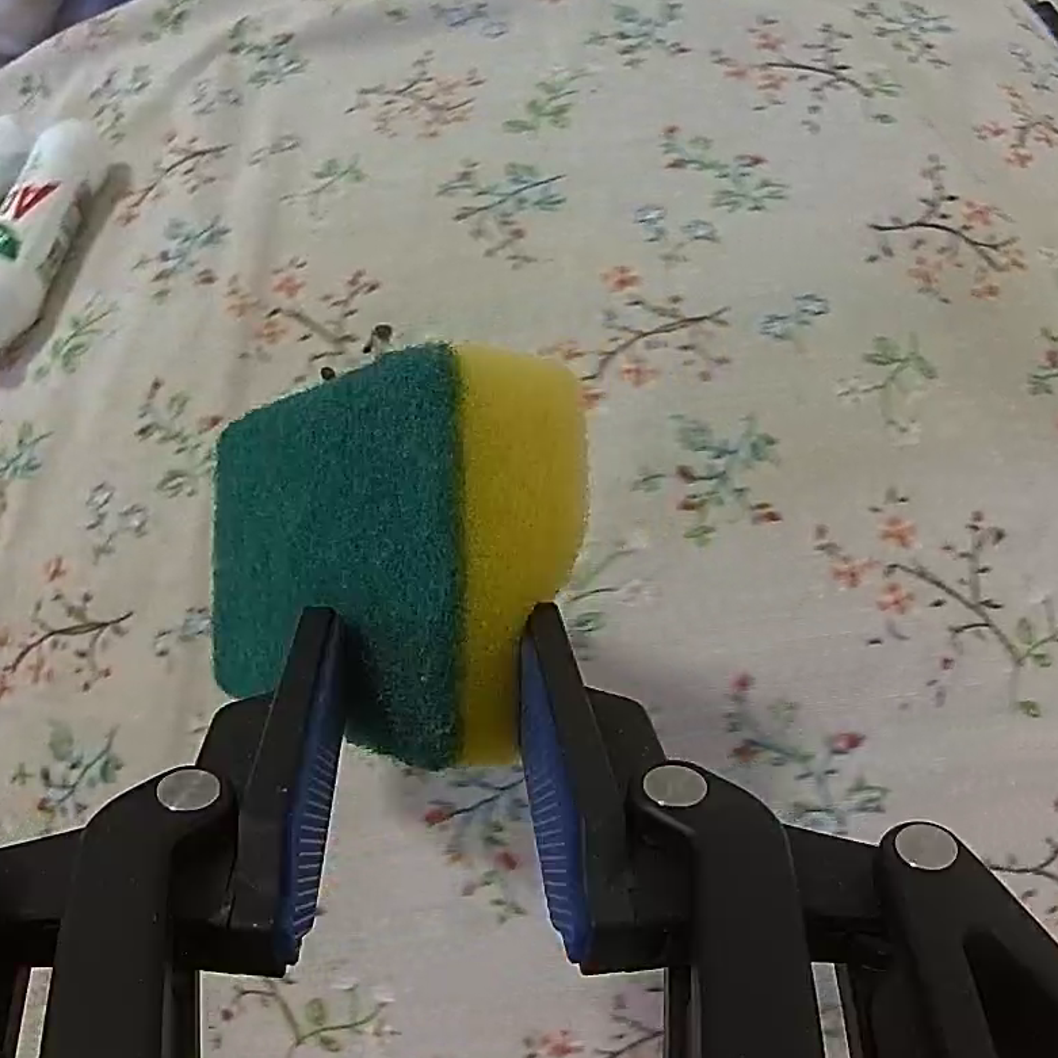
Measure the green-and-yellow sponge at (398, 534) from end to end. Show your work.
Real size ≈ 5.9 cm
Opposite edges: (395, 755), (402, 349)
Size in pixels = √((402 − 395)² + (755 − 349)²) = 406 px
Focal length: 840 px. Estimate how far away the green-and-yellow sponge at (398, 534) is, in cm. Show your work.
Depth = focal length × real size / size in pixels = 840 × 5.9 / 406 = 12.2 cm
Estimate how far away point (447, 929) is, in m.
0.183
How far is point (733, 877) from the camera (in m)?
0.062
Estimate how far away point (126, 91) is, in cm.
37.4
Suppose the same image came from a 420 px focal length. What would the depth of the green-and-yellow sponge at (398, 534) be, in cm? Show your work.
Depth = focal length × real size / size in pixels = 420 × 5.9 / 406 = 6.1 cm
